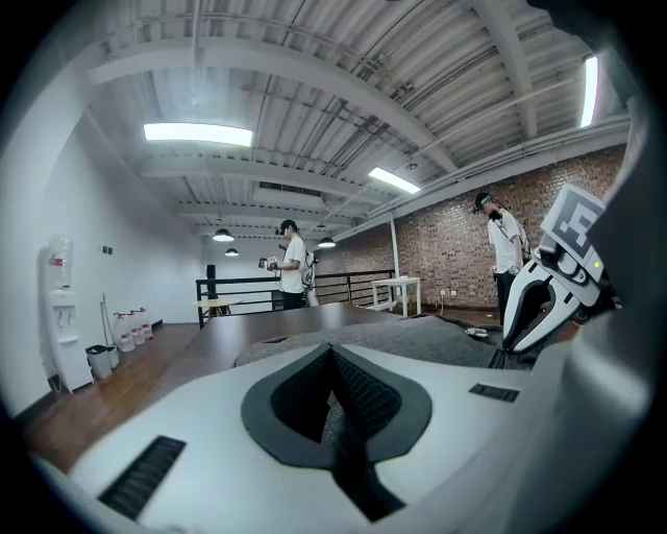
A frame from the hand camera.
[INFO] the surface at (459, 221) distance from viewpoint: 2.731 metres
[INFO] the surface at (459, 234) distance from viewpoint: 2.756 metres
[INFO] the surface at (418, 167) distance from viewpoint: 2.685 metres
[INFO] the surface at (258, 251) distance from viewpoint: 5.393 metres
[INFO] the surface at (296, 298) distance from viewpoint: 1.694 metres
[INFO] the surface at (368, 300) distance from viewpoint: 4.502 metres
